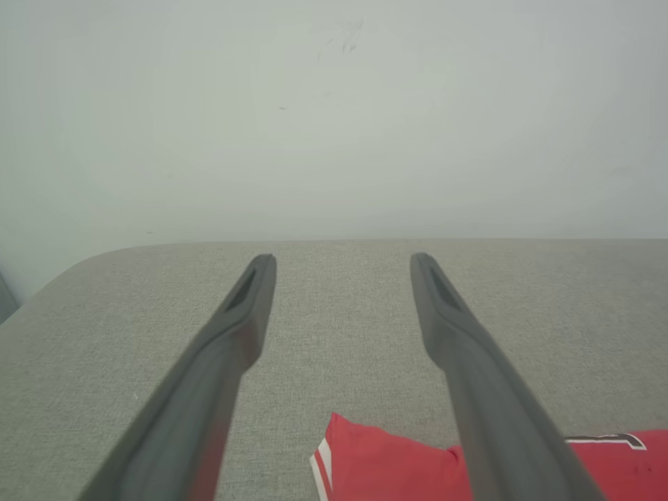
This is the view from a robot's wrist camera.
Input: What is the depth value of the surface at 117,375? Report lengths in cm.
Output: 29.9 cm
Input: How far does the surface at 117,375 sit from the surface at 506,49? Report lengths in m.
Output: 0.656 m
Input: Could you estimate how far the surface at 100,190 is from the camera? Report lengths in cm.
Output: 64.9 cm
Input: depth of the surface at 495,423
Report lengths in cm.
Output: 5.8 cm
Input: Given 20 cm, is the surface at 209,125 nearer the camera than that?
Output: no
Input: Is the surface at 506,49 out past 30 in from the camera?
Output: no
